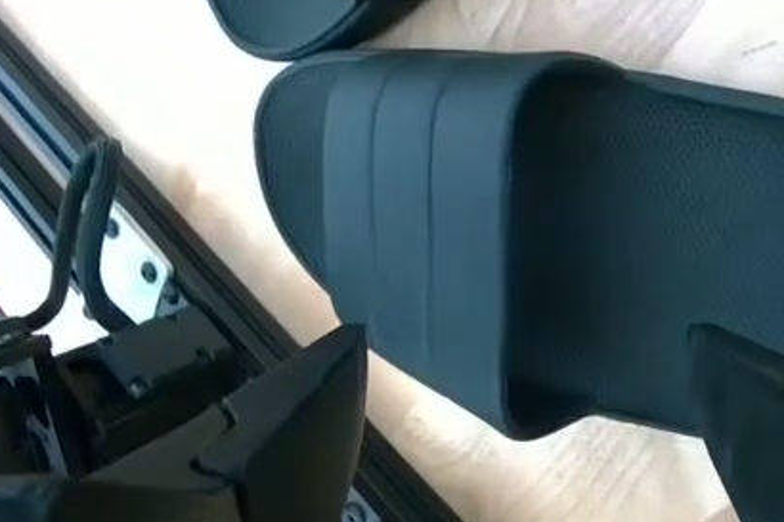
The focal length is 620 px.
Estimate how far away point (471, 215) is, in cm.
13.1
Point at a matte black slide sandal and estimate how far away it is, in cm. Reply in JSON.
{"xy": [559, 213], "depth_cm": 15.2}
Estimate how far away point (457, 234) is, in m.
0.134
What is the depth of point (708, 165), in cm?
13.8
